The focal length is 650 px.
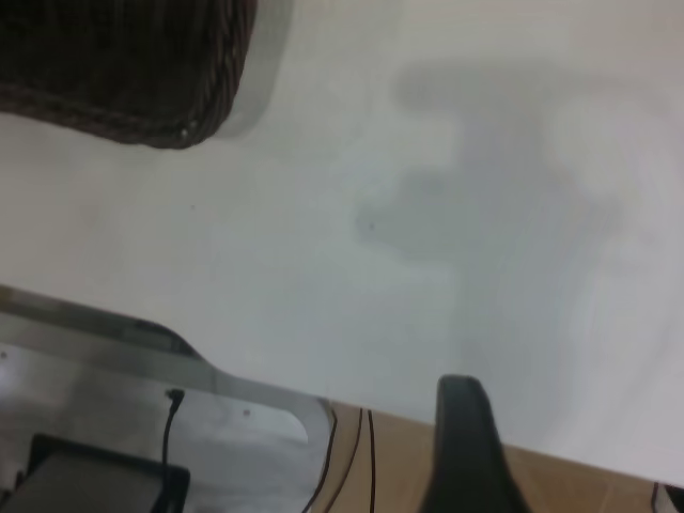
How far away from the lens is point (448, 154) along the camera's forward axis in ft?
1.332

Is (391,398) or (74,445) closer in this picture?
(391,398)

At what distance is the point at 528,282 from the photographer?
1.378 ft

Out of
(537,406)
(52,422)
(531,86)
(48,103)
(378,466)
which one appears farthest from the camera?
(378,466)

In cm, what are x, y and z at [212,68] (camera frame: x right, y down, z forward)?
(-5.9, -9.1, 30.9)

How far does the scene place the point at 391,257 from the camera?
0.422m

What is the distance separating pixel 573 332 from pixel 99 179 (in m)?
0.322

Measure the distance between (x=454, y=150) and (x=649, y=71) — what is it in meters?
0.121

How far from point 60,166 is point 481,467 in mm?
394

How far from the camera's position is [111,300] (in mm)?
439

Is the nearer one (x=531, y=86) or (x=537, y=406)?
(x=531, y=86)

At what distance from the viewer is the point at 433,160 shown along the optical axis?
1.336 feet

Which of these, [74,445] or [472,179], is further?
[74,445]

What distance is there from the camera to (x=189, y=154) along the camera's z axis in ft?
1.361

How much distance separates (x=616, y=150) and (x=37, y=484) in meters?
0.691

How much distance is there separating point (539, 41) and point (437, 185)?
0.336ft

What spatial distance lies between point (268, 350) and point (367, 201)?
0.397ft

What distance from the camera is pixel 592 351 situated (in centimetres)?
42.8

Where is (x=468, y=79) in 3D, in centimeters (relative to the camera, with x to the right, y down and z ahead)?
(8.0, -11.1, 39.6)

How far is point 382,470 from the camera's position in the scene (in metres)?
1.454

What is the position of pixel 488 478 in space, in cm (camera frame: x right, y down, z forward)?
(2.1, 3.0, 9.0)

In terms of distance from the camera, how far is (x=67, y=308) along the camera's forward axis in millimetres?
848

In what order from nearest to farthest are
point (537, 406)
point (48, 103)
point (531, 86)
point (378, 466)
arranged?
point (48, 103), point (531, 86), point (537, 406), point (378, 466)
